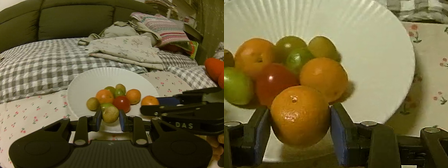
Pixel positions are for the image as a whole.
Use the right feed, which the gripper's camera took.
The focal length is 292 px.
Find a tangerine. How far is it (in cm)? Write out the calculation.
Position in the image: (300, 115)
Endpoints: (296, 86), (307, 147)
Apparent size = sqrt((307 - 296)^2 + (147 - 86)^2) = 62 px
Physical size: about 3.0 cm
Distance from the camera = focal length * physical size / apparent size = 292 * 3.0 / 62 = 14.1 cm
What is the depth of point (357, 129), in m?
0.103
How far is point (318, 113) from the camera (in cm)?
13.1
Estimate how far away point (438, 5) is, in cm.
27.8
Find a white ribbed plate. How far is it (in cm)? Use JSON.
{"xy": [363, 13], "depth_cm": 28.3}
